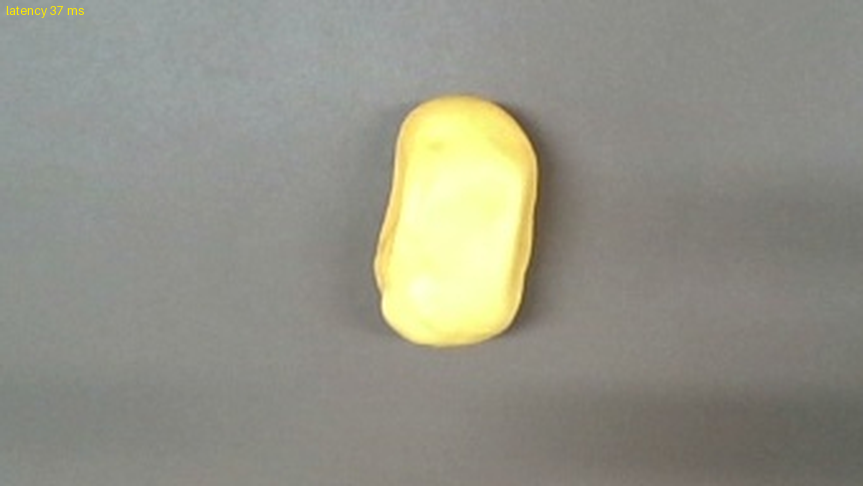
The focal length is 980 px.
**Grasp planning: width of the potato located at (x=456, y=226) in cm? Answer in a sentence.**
A grasp on the potato located at (x=456, y=226) requires a jaw opening of about 5.4 centimetres.

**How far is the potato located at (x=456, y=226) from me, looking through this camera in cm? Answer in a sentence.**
The scene depth at the potato located at (x=456, y=226) is 34.2 centimetres.

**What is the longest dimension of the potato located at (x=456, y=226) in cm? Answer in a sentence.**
A ruler laid along the potato located at (x=456, y=226) would read about 9.0 centimetres.

